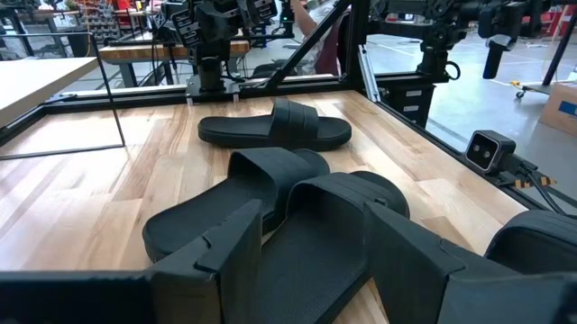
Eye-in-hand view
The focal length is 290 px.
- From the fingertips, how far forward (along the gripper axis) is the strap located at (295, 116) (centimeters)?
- ~38.3 centimeters
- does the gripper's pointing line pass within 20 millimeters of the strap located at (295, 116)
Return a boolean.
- False
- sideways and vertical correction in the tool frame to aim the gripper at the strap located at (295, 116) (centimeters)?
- 0.4 centimeters to the left; 3.5 centimeters down
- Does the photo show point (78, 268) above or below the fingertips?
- Below
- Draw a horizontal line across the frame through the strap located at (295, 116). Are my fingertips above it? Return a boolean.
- False
